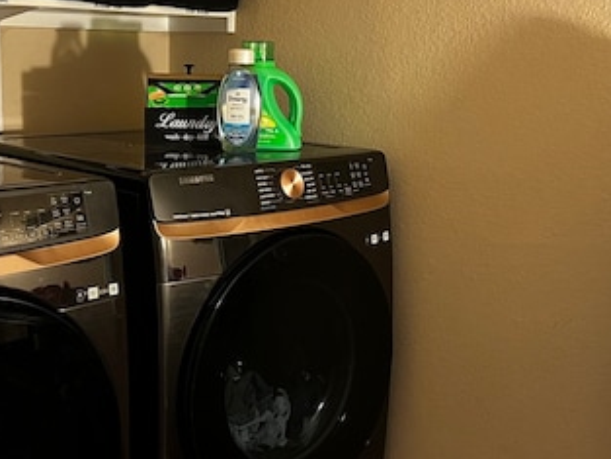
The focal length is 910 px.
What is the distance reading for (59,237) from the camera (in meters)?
1.31

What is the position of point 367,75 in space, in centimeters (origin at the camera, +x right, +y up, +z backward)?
(13, 32, -192)

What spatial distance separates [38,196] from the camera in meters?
1.30

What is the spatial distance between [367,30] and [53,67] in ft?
2.48

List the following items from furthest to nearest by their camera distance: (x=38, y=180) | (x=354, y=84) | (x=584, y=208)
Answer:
(x=354, y=84)
(x=584, y=208)
(x=38, y=180)

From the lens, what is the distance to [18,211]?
1269 millimetres

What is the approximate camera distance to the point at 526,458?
5.88 ft

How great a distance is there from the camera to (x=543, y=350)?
1.74 m

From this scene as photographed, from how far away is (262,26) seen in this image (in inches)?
83.6

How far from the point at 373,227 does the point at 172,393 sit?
556 millimetres

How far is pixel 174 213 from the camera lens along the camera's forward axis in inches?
58.5

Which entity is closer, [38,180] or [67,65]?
[38,180]

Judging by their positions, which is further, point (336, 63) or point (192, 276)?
point (336, 63)

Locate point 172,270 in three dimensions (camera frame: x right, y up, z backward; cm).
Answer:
(-22, -7, -148)

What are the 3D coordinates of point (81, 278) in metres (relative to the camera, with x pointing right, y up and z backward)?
(-0.34, -0.07, -1.35)

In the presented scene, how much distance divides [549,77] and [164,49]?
1.07 m

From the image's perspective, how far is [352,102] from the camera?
1.96 meters

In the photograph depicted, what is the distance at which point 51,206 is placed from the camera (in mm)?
1314

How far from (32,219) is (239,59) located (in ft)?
2.31

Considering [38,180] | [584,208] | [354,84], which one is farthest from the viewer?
[354,84]

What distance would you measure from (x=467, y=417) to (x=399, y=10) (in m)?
0.83

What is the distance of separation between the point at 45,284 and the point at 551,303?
93 cm

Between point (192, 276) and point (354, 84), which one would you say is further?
point (354, 84)
